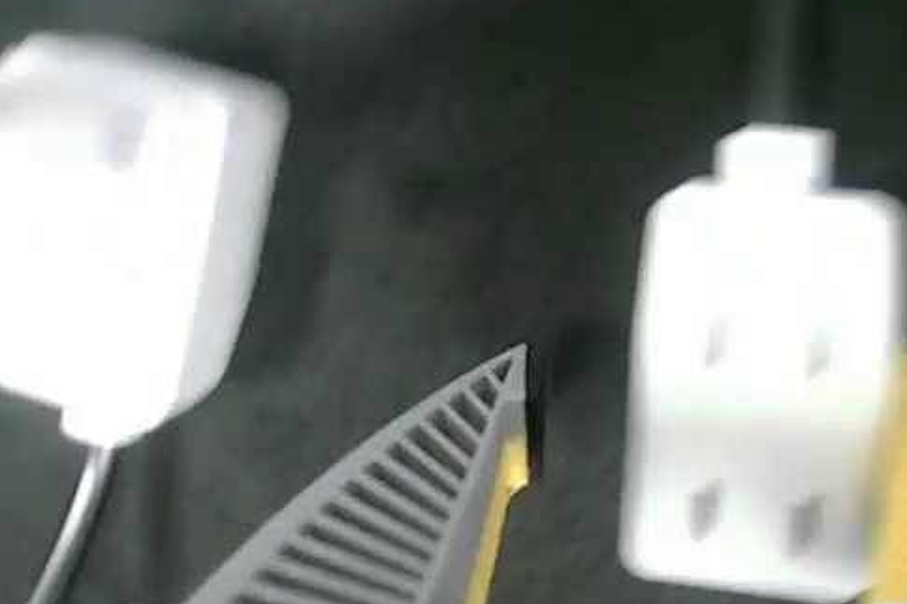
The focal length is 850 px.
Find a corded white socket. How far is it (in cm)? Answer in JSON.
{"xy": [138, 153], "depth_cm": 10.0}
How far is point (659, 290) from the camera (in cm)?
9.7
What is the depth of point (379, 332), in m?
0.127
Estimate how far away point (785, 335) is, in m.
0.095
